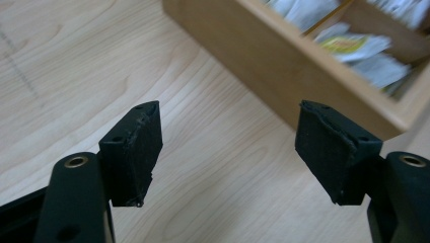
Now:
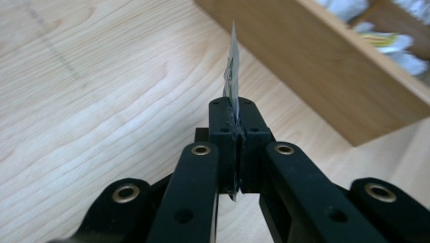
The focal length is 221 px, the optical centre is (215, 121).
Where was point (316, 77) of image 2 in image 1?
[280, 88]
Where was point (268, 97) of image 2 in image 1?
[233, 110]
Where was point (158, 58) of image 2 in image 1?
[120, 73]
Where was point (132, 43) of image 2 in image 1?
[95, 58]
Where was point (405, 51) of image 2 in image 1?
[383, 54]
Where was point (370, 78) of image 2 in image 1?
[330, 90]
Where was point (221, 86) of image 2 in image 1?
[182, 100]
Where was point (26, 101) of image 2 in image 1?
out of view
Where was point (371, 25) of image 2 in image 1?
[346, 26]
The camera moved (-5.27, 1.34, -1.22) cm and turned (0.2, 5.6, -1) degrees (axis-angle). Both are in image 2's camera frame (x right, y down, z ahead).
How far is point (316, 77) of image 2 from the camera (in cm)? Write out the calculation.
Same point in image 1: (280, 88)
Lens distortion: small
Corrected for the turn = (280, 88) rotated by (-0.2, -5.6, 1) degrees = (258, 90)
Parallax in x = 258 - 316 = -58 px
Pixels from centre = 258 - 215 = 43 px
Depth = (focal length × move right - pixels from centre × move ahead) / parallax = (221 × (-5.27) - 43 × (-1.22)) / (-58) = (-1164.67 - (-52.46)) / (-58) = -1112.21 / (-58) = 19.2 cm
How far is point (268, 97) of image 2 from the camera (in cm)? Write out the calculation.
Same point in image 1: (233, 110)
Lens distortion: small
Corrected for the turn = (233, 110) rotated by (-0.2, -5.6, 1) degrees = (212, 111)
Parallax in x = 212 - 268 = -56 px
Pixels from centre = 212 - 215 = -3 px
Depth = (focal length × move right - pixels from centre × move ahead) / parallax = (221 × (-5.27) - (-3) × (-1.22)) / (-56) = (-1164.67 - 3.66) / (-56) = -1168.33 / (-56) = 20.9 cm
